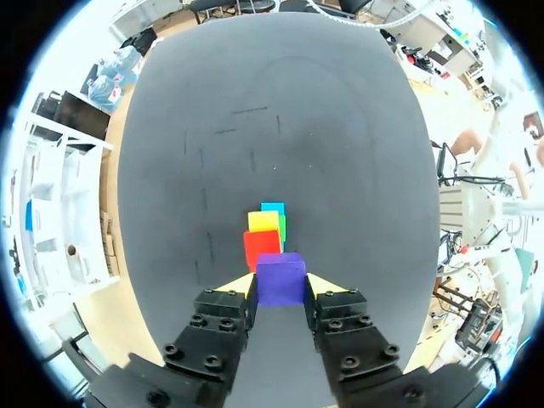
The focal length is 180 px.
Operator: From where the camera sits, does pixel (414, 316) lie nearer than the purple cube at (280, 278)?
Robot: No
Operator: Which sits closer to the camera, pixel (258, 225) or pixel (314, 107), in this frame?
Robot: Pixel (258, 225)
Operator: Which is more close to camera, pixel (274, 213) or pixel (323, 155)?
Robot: Pixel (274, 213)
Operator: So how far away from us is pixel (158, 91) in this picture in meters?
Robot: Around 0.260 m
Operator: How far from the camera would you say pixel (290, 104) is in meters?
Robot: Around 0.268 m
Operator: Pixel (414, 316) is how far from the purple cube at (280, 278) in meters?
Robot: Around 0.419 m
